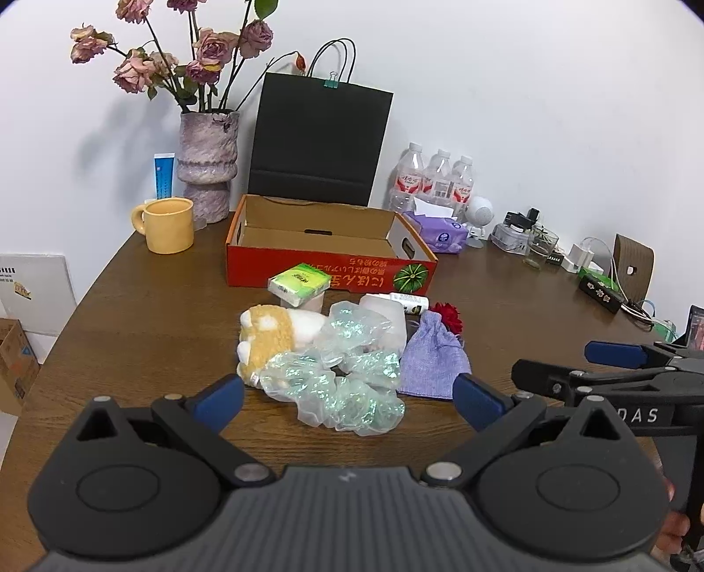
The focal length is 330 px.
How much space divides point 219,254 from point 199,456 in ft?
1.778

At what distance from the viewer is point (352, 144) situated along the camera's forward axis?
1.988 feet

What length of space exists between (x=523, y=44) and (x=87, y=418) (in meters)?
1.038

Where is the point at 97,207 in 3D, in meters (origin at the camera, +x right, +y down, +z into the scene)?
(-0.666, -0.234, 0.661)

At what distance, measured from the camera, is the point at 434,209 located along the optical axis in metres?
0.743

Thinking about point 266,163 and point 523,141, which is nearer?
point 266,163

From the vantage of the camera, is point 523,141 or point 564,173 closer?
point 523,141

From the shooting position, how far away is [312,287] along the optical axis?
1.284 ft

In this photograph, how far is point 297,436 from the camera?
0.297 meters

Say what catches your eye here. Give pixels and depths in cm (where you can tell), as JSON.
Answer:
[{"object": "plush toy", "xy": [269, 337], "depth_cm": 33.1}, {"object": "green tissue pack", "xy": [299, 282], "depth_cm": 39.4}, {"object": "lilac drawstring pouch", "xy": [434, 363], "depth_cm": 40.4}, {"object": "yellow mug", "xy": [170, 225], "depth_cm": 49.7}, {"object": "open red cardboard box", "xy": [326, 269]}, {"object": "black paper bag", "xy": [319, 141], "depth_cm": 59.4}]

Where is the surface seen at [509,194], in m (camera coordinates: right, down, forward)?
(0.474, -0.300, 0.860)

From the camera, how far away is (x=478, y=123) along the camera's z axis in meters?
0.726

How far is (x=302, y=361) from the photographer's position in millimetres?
297

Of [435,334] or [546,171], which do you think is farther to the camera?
[546,171]

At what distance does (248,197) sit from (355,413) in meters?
0.496

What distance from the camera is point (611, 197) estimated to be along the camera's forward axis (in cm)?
91.0

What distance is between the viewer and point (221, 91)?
1.940 feet

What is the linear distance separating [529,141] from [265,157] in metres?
0.726
